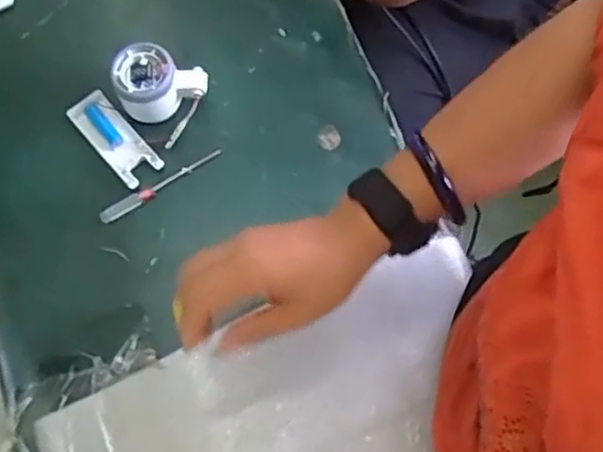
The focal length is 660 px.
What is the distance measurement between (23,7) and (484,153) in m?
0.51

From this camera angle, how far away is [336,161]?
61.9 cm

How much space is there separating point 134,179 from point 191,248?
84 mm

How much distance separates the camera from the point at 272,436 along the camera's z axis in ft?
1.72

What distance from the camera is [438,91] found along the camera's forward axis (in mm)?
828

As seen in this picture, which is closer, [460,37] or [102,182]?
[102,182]

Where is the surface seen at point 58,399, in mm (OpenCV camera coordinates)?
(-201, 144, 538)

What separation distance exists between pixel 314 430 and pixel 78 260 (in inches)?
10.05

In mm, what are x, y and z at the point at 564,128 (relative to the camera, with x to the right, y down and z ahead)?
(149, -56, 387)

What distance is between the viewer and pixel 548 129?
38.8 cm

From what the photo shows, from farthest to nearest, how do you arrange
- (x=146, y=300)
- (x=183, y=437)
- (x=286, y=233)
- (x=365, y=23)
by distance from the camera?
(x=365, y=23) → (x=146, y=300) → (x=183, y=437) → (x=286, y=233)

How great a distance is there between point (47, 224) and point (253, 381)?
0.782ft

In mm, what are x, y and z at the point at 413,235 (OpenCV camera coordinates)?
(72, 6, 430)

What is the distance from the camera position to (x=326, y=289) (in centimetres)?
41.3

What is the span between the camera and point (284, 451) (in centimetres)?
52.2

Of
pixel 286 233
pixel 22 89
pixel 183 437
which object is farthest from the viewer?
pixel 22 89

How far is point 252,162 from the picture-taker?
2.037ft

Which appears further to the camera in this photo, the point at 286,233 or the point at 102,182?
the point at 102,182

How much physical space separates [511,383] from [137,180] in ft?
1.34

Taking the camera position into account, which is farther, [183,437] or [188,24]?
[188,24]

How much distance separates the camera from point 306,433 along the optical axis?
1.729 feet

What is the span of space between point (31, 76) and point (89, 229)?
6.89 inches

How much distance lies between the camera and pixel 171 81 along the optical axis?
0.60m
